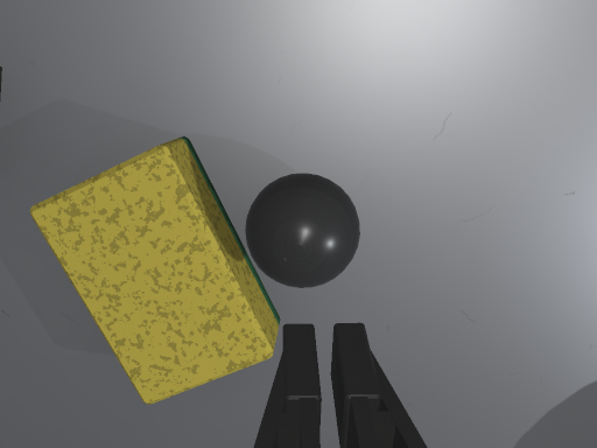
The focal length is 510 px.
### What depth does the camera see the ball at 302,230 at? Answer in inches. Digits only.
7.2

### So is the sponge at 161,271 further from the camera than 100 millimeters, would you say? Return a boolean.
True

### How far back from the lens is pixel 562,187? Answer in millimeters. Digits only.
217

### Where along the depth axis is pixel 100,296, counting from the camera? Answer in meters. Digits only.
0.207

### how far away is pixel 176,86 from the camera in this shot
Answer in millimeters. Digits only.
216

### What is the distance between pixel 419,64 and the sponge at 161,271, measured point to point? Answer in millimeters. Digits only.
133

